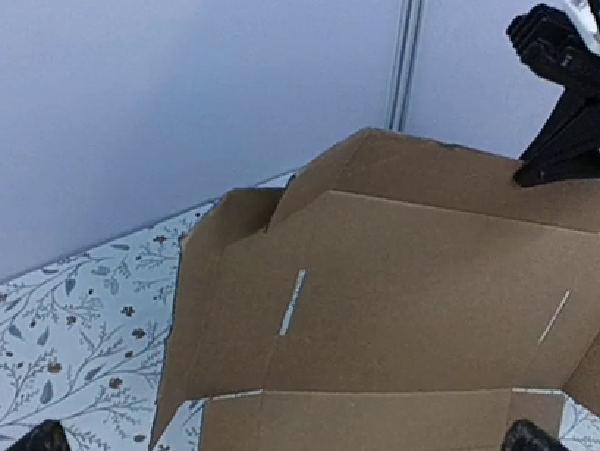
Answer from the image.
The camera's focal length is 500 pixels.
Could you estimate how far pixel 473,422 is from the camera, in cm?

Estimated at 44.9 centimeters.

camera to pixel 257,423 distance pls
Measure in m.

The camera is 0.412 meters from pixel 257,423.

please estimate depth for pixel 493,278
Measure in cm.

Pixel 493,278 sits about 36.5 centimeters away.

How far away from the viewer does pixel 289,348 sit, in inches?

14.8 inches.

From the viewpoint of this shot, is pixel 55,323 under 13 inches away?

nope

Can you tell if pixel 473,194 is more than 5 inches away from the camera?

yep

